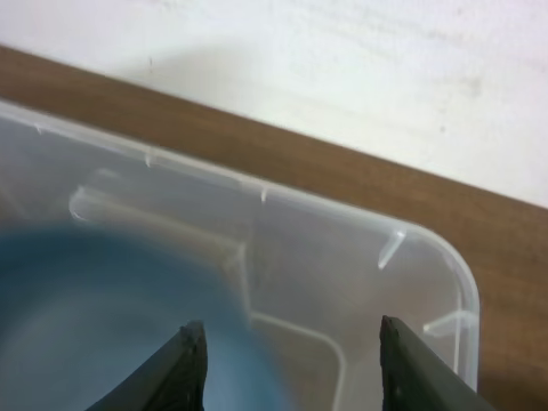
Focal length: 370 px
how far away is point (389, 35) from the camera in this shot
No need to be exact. about 0.25 meters
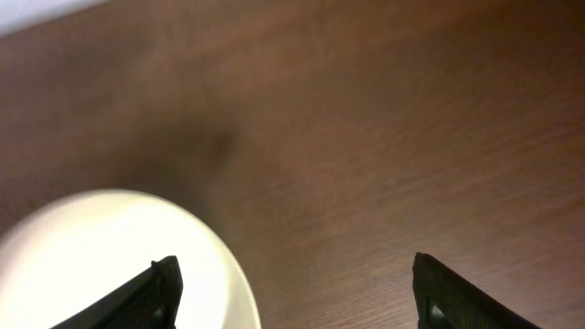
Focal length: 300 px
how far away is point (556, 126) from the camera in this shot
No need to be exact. about 0.24 meters
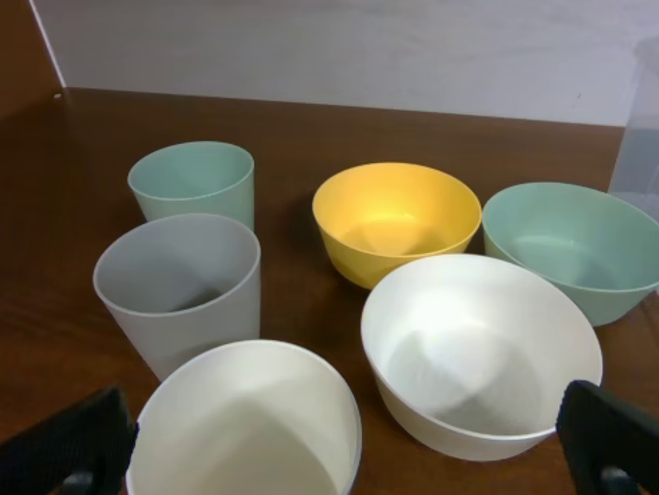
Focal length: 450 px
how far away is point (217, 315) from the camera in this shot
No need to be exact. about 0.20 meters
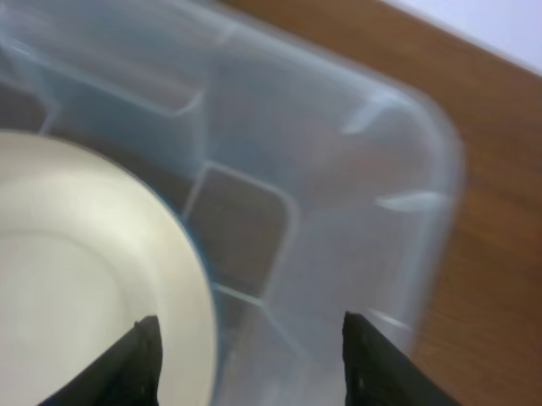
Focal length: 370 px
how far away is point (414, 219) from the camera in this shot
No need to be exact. about 0.27 meters
